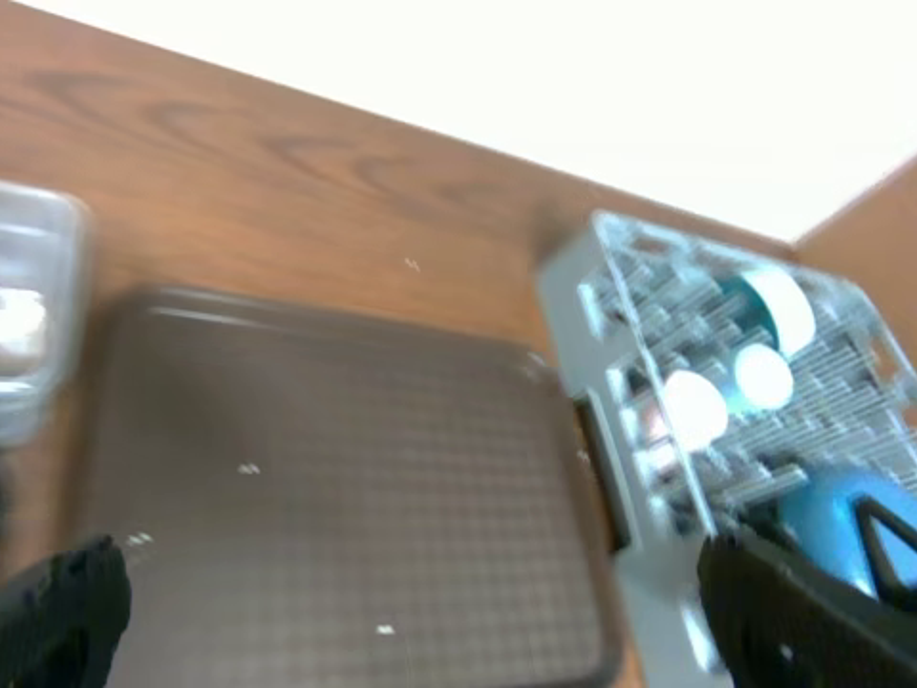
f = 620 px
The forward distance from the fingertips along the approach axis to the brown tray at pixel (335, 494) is 28.7 cm.
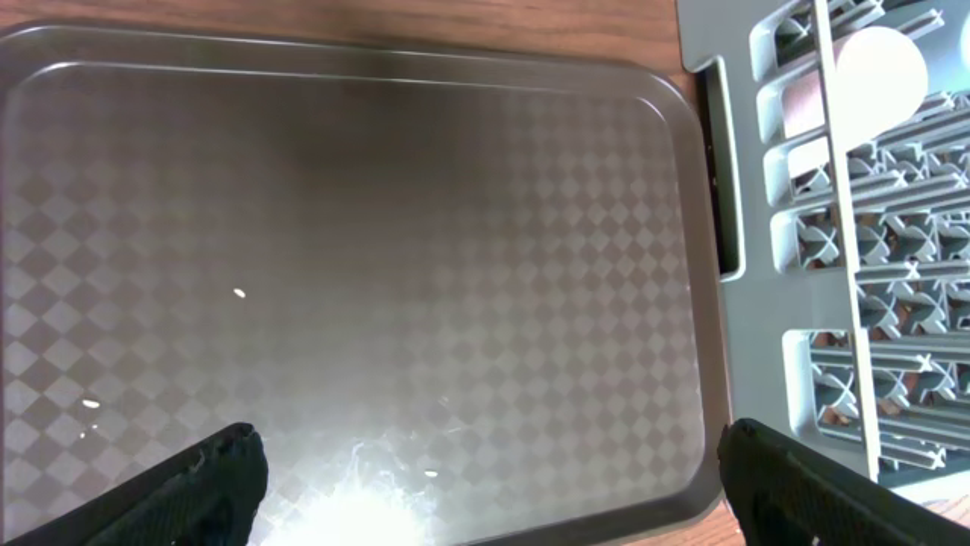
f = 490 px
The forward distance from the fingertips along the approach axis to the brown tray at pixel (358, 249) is 18.2 cm.
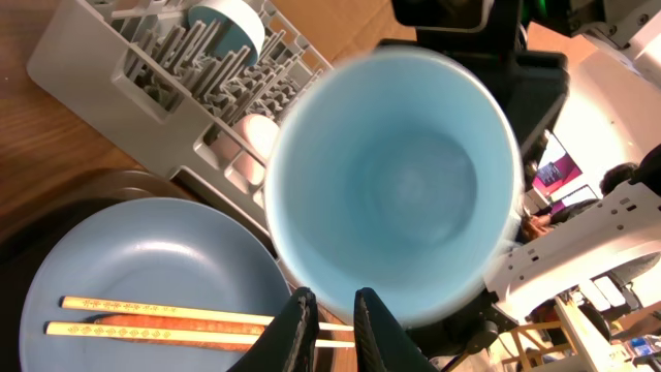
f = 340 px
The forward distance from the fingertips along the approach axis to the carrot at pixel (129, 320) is 10.1 cm.
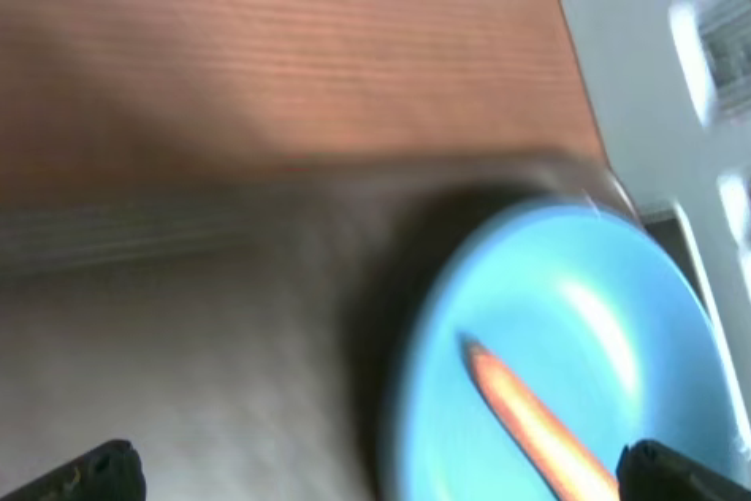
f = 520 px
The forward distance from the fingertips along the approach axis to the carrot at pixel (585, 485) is 10.0 cm.
